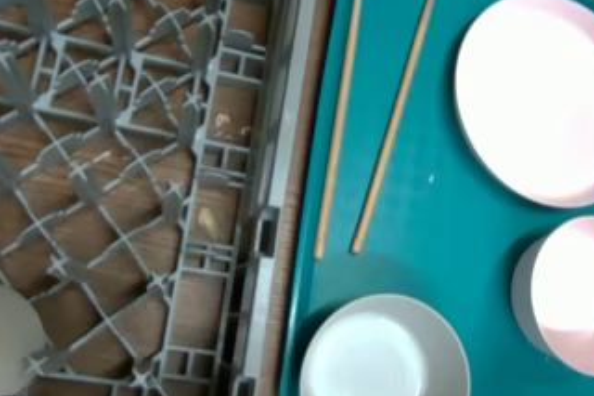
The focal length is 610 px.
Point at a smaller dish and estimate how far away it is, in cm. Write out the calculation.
Location: (385, 372)
Edges: (301, 386), (468, 386)
Size in the image = 468 − 301 = 167 px
Physical size ≈ 11.6 cm
Distance from the camera = focal length × physical size / size in the image = 610 × 11.6 / 167 = 42.4 cm
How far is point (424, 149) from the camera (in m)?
0.484
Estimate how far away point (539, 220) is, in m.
0.503
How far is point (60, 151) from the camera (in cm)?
39.3
